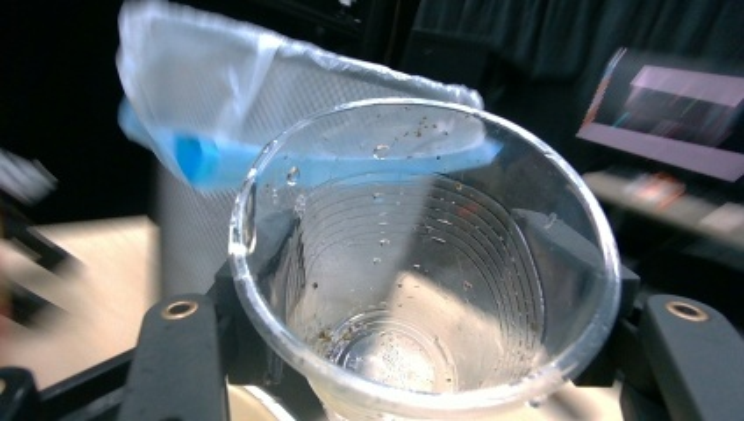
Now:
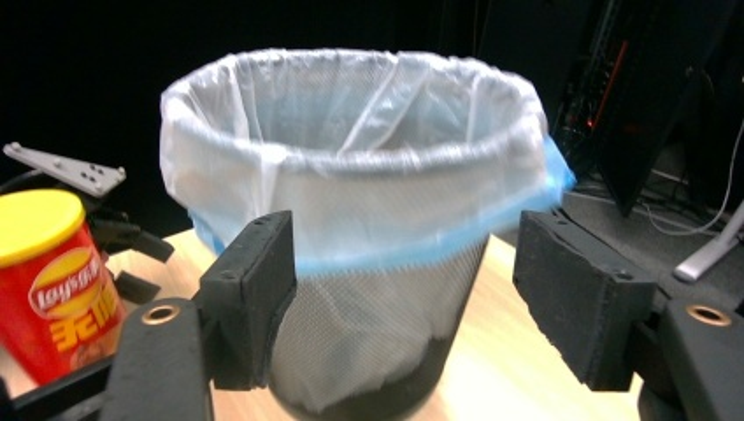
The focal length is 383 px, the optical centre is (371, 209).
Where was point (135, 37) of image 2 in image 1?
[27, 48]
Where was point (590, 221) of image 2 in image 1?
hidden
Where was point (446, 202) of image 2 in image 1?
hidden
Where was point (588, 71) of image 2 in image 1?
hidden
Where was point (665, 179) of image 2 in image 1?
hidden
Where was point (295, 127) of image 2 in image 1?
hidden
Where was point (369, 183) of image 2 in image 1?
[357, 85]
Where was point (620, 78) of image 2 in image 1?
hidden
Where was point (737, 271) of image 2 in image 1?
hidden
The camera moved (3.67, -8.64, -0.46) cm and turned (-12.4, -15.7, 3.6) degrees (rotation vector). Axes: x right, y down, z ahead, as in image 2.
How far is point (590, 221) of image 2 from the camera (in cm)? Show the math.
Match in image 1: hidden, so can't triangulate
Estimated depth ≈ 178.9 cm
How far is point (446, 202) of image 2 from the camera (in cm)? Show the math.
Match in image 1: hidden, so can't triangulate
Estimated depth ≈ 17.9 cm
